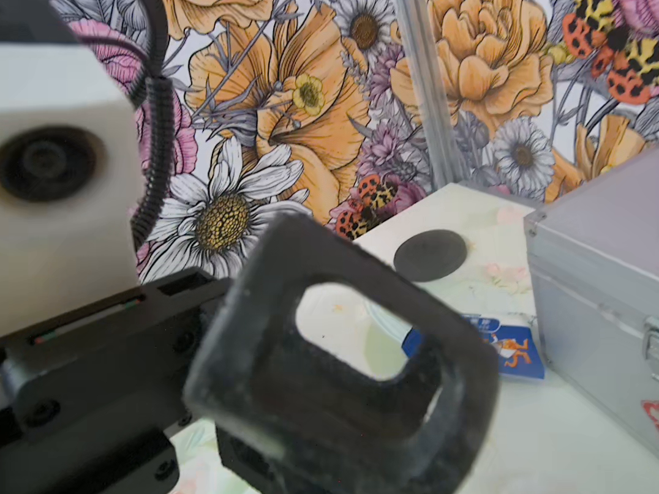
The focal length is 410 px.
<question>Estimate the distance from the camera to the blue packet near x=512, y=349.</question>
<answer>about 39.5 centimeters</answer>
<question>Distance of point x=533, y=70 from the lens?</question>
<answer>about 56.1 centimeters</answer>
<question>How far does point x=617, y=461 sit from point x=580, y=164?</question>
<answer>about 38.6 centimeters</answer>
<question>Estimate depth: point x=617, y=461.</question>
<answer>about 31.1 centimeters</answer>
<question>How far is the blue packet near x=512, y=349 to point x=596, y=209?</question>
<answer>about 15.3 centimeters</answer>
